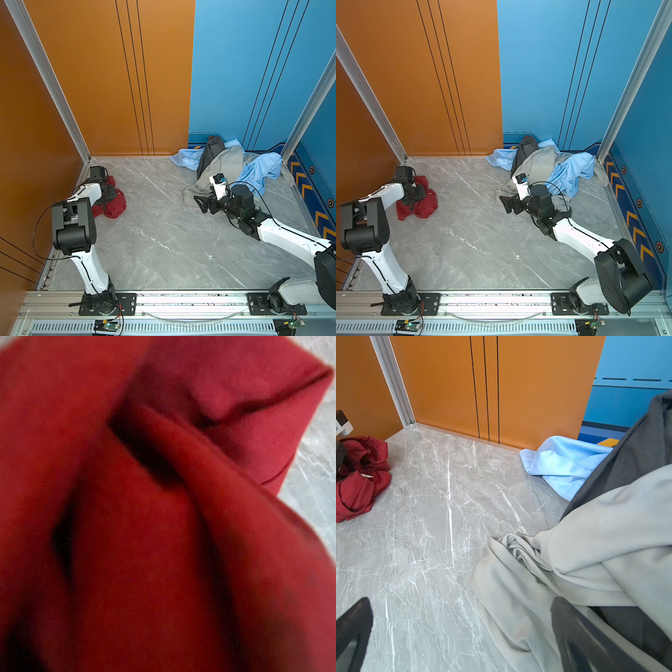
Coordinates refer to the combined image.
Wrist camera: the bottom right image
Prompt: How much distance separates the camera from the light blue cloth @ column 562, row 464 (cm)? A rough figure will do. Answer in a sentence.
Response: The camera sees the light blue cloth @ column 562, row 464 at a depth of 37 centimeters.

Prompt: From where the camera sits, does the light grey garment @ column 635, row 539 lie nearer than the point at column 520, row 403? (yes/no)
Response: yes

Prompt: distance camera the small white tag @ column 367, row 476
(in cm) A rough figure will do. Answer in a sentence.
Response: Seen from the camera, the small white tag @ column 367, row 476 lies at a depth of 37 centimeters.

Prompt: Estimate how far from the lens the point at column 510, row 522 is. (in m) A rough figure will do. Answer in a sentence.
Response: From where the picture was taken, the point at column 510, row 522 is about 0.37 meters away.

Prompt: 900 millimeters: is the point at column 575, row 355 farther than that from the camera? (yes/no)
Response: no

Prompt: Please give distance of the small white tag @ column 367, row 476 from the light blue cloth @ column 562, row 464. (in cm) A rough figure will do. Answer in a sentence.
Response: In the real scene, the small white tag @ column 367, row 476 and the light blue cloth @ column 562, row 464 are separated by 41 centimeters, point to point.

